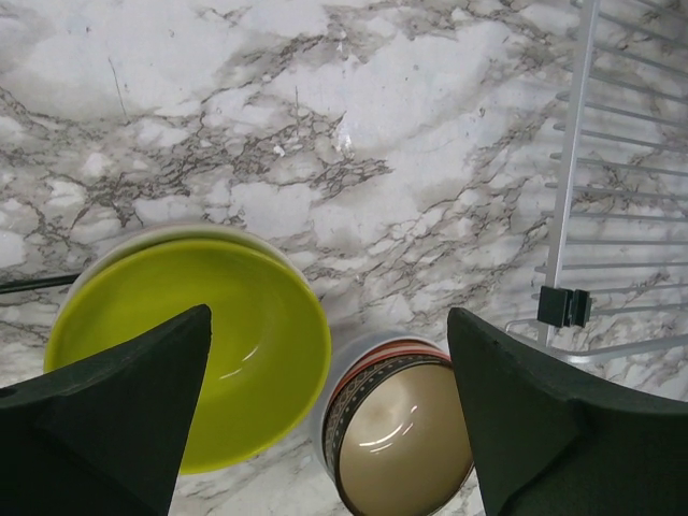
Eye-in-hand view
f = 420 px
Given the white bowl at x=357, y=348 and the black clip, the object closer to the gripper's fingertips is the white bowl.
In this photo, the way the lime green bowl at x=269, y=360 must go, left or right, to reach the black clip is right.
